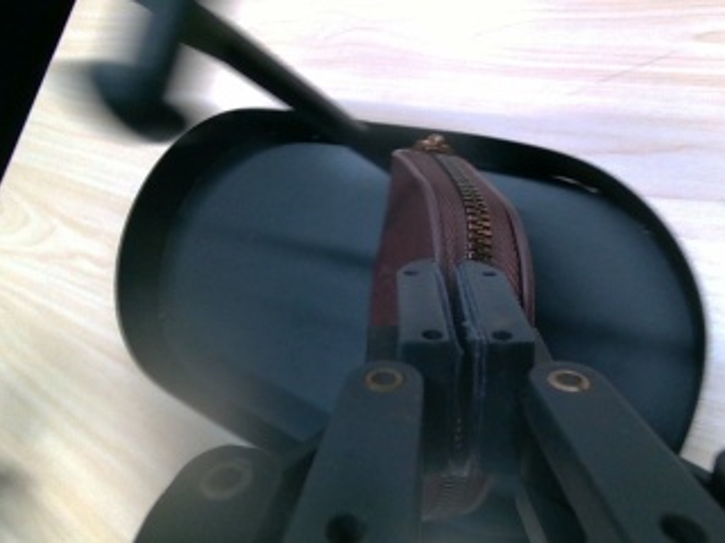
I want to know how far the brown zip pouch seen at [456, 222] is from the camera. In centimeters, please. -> It's roughly 14.3 centimeters from the lens.
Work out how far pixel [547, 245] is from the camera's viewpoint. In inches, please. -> The depth is 7.7 inches.
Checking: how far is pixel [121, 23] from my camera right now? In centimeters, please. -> The camera is 41.5 centimeters from pixel [121, 23].
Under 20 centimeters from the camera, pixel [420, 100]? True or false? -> false
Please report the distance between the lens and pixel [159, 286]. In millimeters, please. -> Maybe 315 millimeters.
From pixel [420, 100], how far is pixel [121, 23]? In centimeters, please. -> Estimated: 30.3 centimeters.
